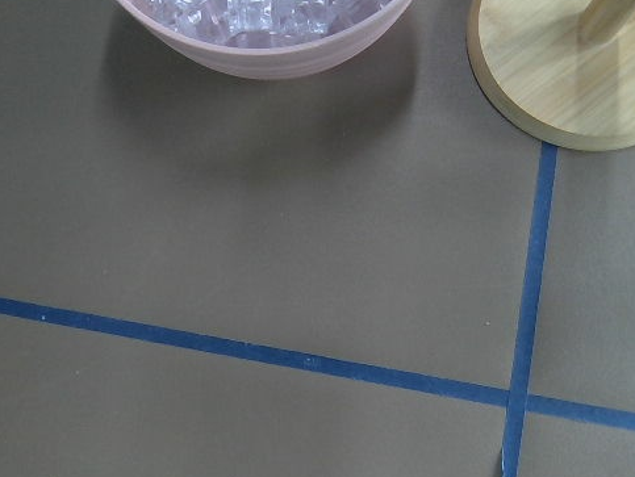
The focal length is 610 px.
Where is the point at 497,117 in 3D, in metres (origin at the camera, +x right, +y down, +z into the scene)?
(0.113, -0.076, 0.387)

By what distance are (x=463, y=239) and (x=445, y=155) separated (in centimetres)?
5.5

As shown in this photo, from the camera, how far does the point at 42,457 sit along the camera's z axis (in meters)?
0.352

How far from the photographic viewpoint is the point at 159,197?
384 millimetres

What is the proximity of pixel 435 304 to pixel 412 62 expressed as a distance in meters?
0.157

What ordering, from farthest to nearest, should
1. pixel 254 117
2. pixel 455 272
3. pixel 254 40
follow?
pixel 254 117 → pixel 455 272 → pixel 254 40

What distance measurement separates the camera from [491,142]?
384mm

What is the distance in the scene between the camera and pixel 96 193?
1.267ft

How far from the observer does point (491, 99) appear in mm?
387

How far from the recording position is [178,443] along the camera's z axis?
351mm

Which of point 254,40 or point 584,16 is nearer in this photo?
point 254,40

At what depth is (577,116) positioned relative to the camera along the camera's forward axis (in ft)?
1.227

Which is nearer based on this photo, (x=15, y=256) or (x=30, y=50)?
(x=15, y=256)

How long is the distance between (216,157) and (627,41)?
10.47 inches

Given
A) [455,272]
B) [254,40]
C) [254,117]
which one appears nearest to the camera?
[254,40]

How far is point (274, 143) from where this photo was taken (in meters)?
0.389

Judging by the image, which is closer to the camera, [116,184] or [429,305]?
[429,305]

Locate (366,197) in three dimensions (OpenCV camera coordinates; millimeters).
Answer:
(30, -25, 379)

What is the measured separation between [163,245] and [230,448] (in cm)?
13.0

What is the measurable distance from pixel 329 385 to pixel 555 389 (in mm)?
131

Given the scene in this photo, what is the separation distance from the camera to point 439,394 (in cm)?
35.2

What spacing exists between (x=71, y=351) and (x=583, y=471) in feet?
1.007

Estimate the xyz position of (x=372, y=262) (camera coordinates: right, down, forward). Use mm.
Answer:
(34, 14, 370)
